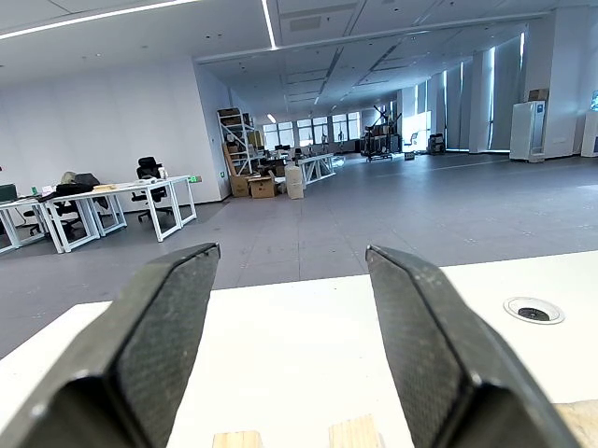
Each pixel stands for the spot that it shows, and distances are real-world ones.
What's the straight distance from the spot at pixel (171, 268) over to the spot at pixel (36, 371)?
43.2 cm

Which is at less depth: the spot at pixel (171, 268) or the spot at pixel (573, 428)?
The spot at pixel (171, 268)

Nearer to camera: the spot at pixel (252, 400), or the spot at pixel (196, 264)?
The spot at pixel (196, 264)

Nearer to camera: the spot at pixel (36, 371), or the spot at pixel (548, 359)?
The spot at pixel (548, 359)

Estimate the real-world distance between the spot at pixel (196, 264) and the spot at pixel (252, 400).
24.0 cm

